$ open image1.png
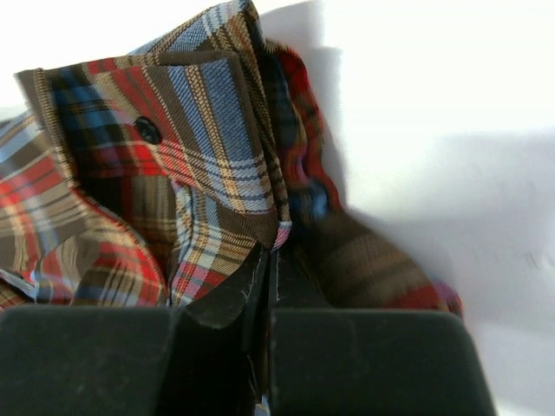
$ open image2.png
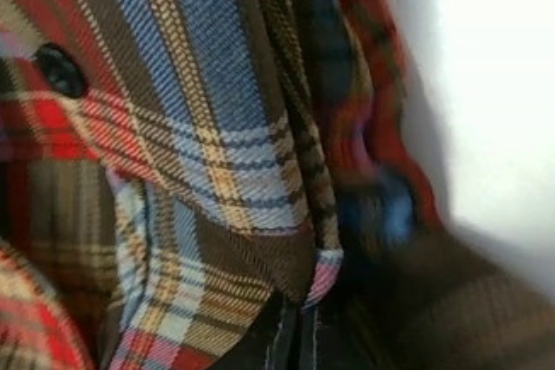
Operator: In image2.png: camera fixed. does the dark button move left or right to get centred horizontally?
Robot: right
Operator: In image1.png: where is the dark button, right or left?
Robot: left
